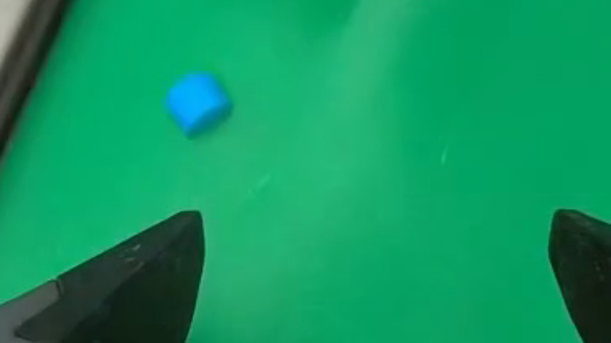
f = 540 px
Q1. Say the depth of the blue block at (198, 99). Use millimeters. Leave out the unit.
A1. 349

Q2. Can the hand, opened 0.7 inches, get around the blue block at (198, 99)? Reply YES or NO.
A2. NO.

